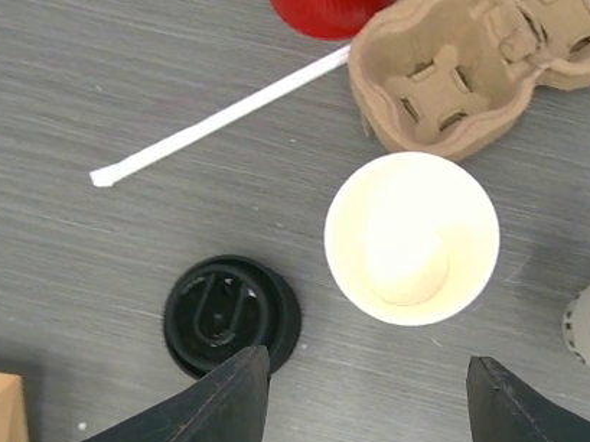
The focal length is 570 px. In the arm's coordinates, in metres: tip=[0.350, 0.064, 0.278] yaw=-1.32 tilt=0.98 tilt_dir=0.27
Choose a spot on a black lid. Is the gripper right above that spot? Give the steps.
Black lid: pixel (227, 304)
Going straight down, the gripper lands at: (377, 362)
Gap right in the image ≈ -0.098 m
Gap up in the image ≈ 0.037 m
Image right, in the arm's axes = (cos(yaw), sin(yaw)) = (cos(-1.32), sin(-1.32)) = (0.248, -0.969)
Image up, in the arm's axes = (-sin(yaw), cos(yaw)) = (0.969, 0.248)
Move = gap right · image right + gap up · image up = -0.098 · (0.248, -0.969) + 0.037 · (0.969, 0.248) = (0.012, 0.104) m
New position = tip + move = (0.350, 0.064) + (0.012, 0.104) = (0.362, 0.168) m
Distance to move = √(0.012² + 0.104²) = 0.105 m
Lined up (within 0.02 m)? 0.105 ≥ 0.02, so no
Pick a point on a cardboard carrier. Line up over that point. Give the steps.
Cardboard carrier: pixel (449, 62)
Going straight down, the gripper lands at: (377, 362)
Gap right in the image ≈ 0.049 m
Gap up in the image ≈ 0.211 m
Image right, in the arm's axes = (cos(yaw), sin(yaw)) = (cos(-1.32), sin(-1.32)) = (0.248, -0.969)
Image up, in the arm's axes = (-sin(yaw), cos(yaw)) = (0.969, 0.248)
Move = gap right · image right + gap up · image up = 0.049 · (0.248, -0.969) + 0.211 · (0.969, 0.248) = (0.217, 0.005) m
New position = tip + move = (0.350, 0.064) + (0.217, 0.005) = (0.567, 0.069) m
Distance to move = √(0.217² + 0.005²) = 0.217 m
Already lined up (within 0.02 m)? 0.217 ≥ 0.02, so no
